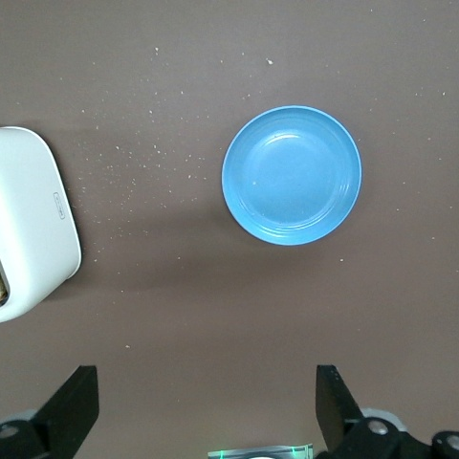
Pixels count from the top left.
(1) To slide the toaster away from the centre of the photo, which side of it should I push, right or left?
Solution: right
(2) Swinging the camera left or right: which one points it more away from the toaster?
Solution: right
